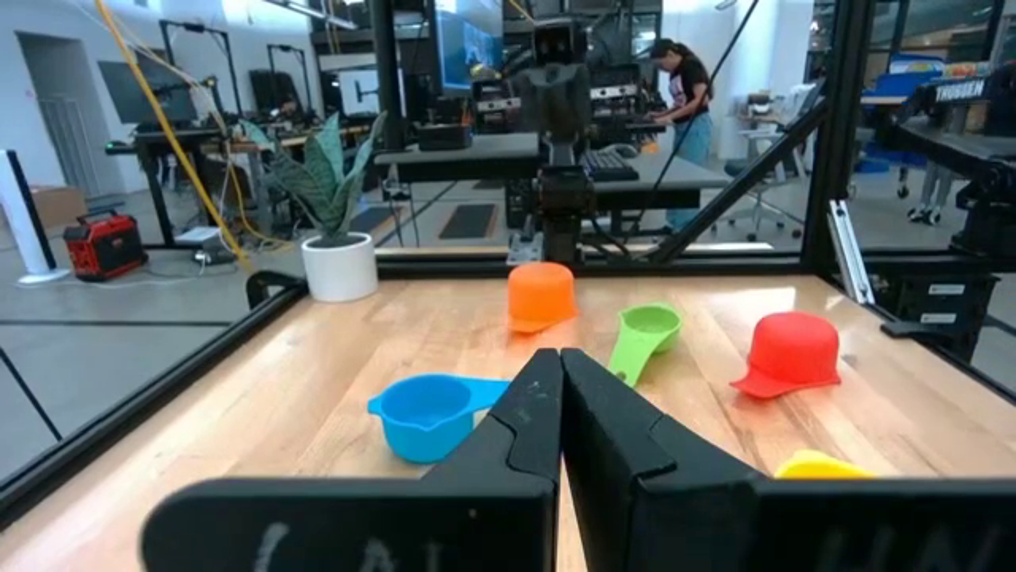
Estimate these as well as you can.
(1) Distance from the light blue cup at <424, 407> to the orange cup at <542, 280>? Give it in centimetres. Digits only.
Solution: 23.3
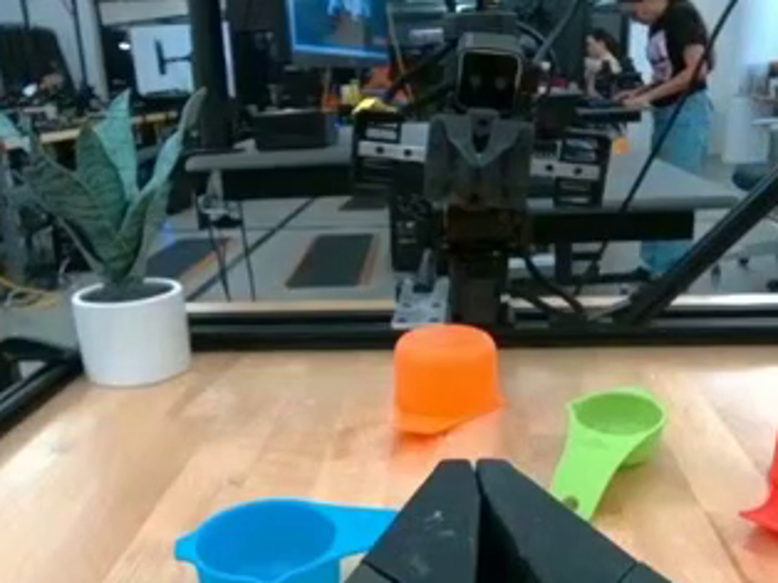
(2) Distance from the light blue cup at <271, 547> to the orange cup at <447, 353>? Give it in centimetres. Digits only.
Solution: 22.8
